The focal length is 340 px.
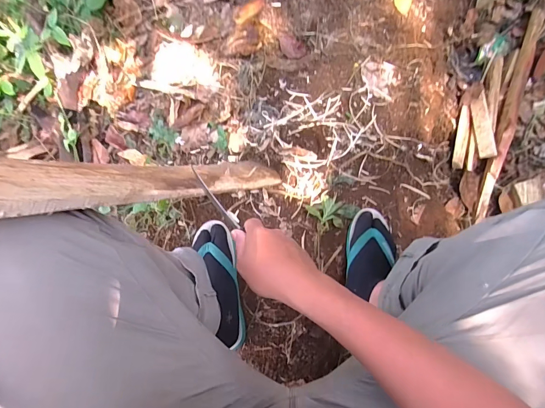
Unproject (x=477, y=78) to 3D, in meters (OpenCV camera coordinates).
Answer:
(0.573, -0.347, 0.920)

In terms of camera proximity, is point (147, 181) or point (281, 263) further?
point (147, 181)

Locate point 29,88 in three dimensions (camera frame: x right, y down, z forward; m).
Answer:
(-0.634, -0.302, 0.980)

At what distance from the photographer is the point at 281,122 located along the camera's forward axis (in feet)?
2.560

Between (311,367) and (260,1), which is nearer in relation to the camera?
(311,367)

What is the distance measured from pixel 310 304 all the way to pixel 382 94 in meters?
0.610

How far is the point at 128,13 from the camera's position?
37.57 inches

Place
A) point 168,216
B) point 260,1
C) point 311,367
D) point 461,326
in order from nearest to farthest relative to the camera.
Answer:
1. point 461,326
2. point 311,367
3. point 168,216
4. point 260,1

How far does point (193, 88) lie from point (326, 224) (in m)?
0.464

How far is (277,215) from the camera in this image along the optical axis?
0.748 meters

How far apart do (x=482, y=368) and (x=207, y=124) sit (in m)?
0.727

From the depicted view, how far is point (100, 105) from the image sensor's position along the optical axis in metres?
0.936

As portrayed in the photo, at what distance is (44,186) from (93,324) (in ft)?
0.412

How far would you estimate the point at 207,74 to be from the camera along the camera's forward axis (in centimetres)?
87.1

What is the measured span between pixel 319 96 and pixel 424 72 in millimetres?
268

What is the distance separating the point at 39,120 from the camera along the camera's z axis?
963mm

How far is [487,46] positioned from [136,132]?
3.177 ft

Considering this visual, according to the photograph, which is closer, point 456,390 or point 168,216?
point 456,390

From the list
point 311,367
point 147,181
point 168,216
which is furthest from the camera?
point 168,216

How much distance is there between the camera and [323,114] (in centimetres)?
78.3

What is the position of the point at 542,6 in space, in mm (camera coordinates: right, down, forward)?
(771, -560, 937)

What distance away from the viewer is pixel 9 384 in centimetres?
28.6

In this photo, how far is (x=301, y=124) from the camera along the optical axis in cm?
77.6
